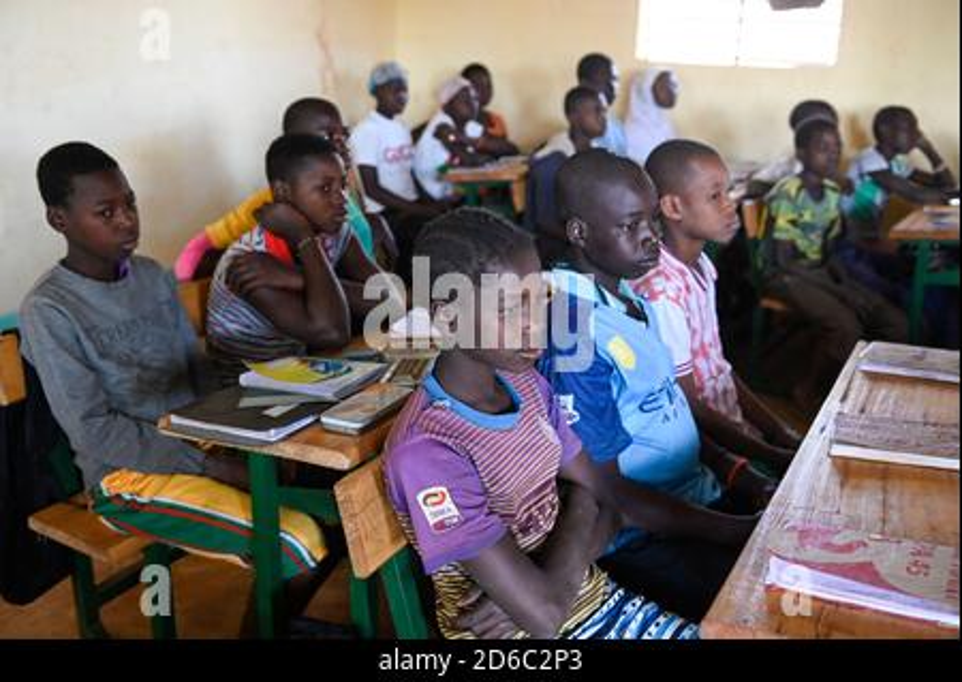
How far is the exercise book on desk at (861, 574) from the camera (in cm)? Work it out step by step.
Endpoints: (772, 549), (958, 589)
True size ≈ 19.2 cm
Size in pixels = √((958 − 772)² + (589 − 549)²) = 190 px
Focal length ≈ 930 px
Distance = focal length × true size / size in pixels = 930 × 19.2 / 190 = 94.0 cm
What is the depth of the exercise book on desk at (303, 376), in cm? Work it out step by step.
Endpoints: (239, 376), (380, 376)
True size ≈ 25.8 cm
Size in pixels = 380 − 239 = 141 px
Distance = focal length × true size / size in pixels = 930 × 25.8 / 141 = 170.2 cm
